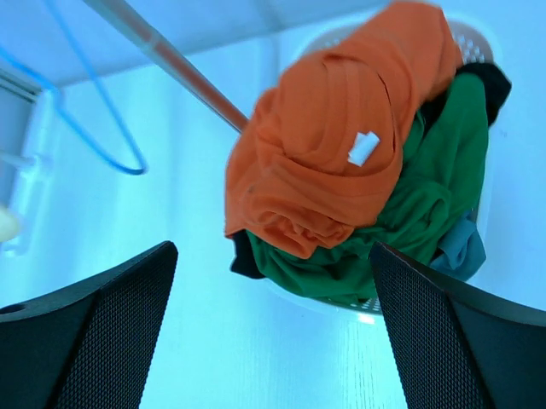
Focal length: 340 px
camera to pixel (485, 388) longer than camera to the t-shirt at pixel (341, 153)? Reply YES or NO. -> NO
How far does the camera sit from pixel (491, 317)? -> 0.068m
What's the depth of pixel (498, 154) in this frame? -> 0.402m
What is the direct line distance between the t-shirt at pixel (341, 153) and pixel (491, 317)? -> 0.223m
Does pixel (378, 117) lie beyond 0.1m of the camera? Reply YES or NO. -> YES
